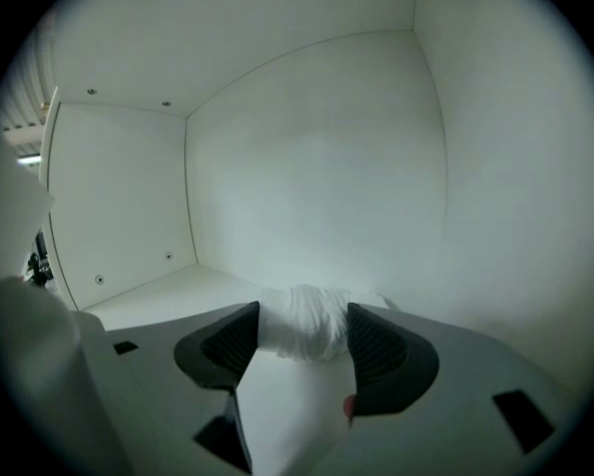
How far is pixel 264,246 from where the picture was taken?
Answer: 19 cm
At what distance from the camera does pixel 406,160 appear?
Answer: 10 cm
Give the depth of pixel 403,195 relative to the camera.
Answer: 11 cm
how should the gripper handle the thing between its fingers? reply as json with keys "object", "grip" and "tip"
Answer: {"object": "crumpled white soft-looking item", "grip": "gentle pinch from both sides", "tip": "close slowly until it's held, then lift it clear of the floor of the compartment before pulling it out"}
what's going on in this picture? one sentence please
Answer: a gripper with two dark-padded fingers is reaching into a plain white cabinet or shelf box, with a crumpled white item between its fingertips.
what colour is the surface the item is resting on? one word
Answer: white
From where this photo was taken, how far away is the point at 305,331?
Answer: 9 cm
